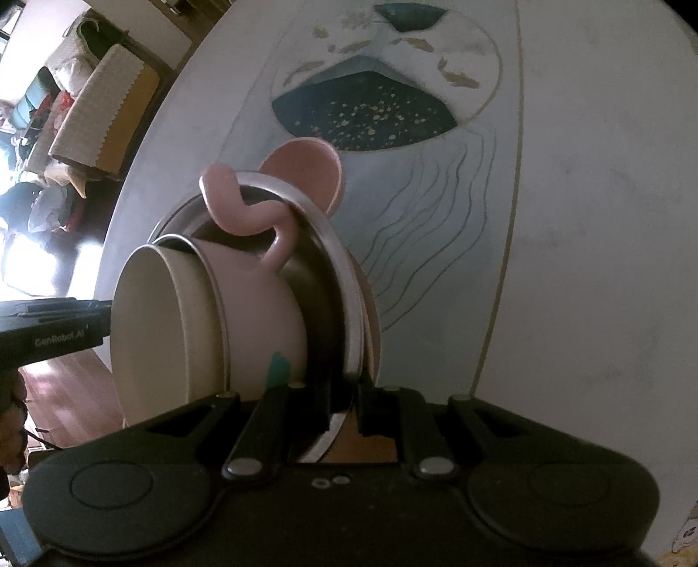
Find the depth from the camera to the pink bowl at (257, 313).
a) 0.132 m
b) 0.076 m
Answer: a)
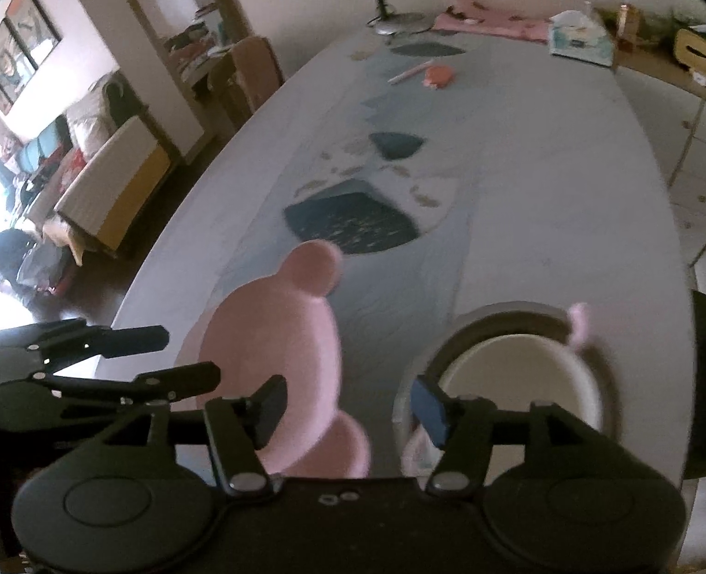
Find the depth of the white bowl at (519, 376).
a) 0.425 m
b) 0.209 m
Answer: b)
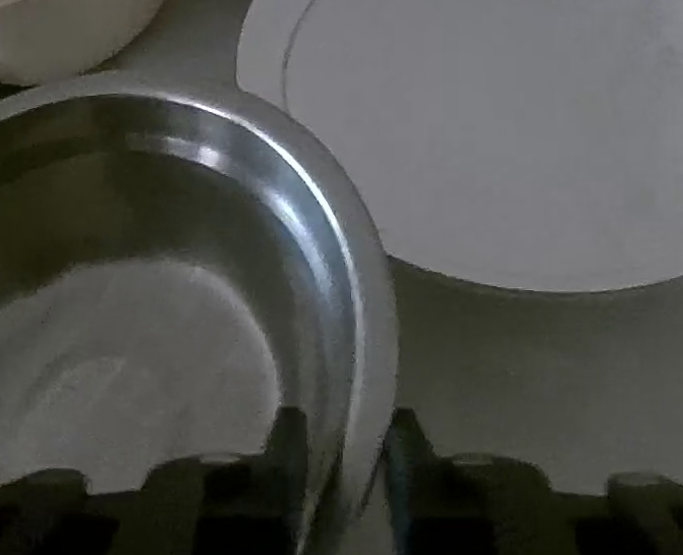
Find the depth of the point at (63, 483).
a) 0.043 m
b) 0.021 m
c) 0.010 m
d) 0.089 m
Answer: d)
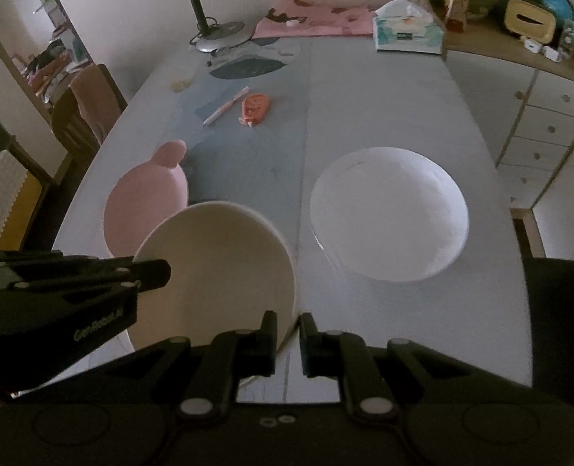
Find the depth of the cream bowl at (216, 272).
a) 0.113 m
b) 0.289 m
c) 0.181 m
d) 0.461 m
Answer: c)
